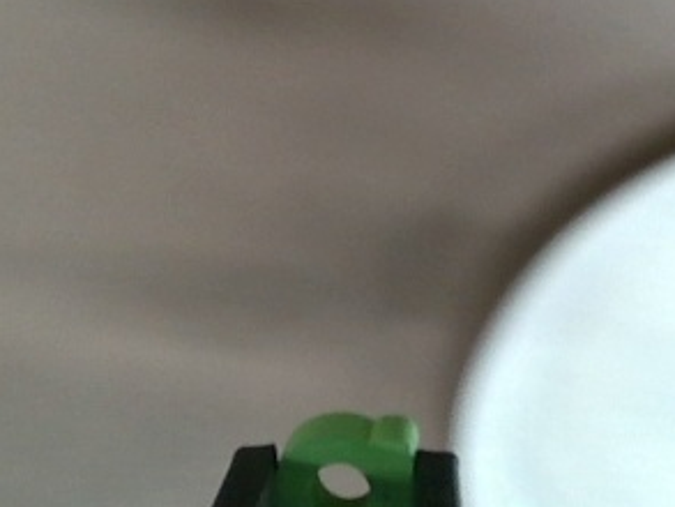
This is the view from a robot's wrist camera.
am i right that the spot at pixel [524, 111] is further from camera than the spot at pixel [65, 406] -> No
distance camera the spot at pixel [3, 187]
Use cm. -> About 24cm.
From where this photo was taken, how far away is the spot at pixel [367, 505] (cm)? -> About 15cm from the camera.
